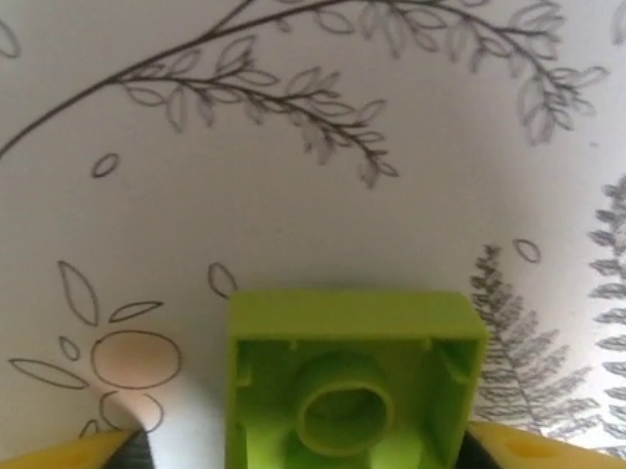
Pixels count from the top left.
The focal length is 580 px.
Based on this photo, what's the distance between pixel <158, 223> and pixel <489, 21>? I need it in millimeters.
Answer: 47
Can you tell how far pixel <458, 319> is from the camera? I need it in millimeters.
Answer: 75
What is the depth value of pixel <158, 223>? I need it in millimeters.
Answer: 73
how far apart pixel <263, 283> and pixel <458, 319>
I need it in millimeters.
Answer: 26
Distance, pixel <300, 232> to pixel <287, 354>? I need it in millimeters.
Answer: 17
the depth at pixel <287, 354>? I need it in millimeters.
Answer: 77
